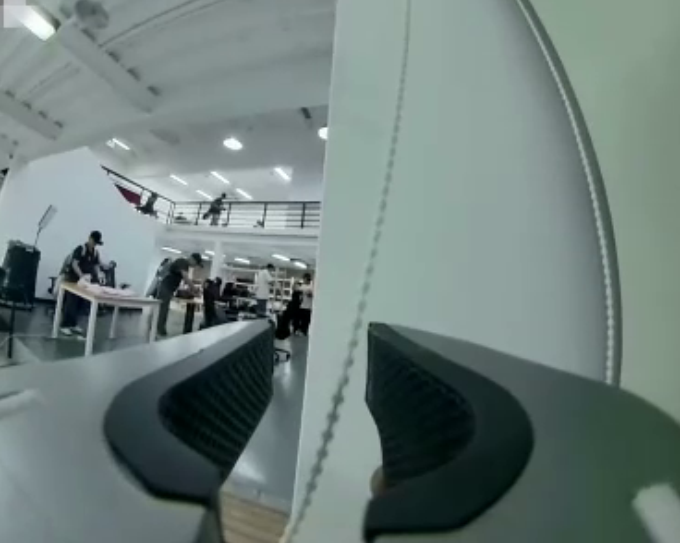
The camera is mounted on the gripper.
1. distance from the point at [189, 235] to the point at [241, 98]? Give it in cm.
375cm
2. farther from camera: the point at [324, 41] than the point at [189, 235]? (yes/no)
no
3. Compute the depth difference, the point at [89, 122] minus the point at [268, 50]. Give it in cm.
55cm
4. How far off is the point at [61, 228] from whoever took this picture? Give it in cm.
303cm
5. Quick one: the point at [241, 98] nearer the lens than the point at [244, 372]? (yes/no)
no
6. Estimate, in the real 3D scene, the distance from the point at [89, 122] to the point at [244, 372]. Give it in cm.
326cm
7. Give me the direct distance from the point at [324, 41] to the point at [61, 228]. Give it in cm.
453cm
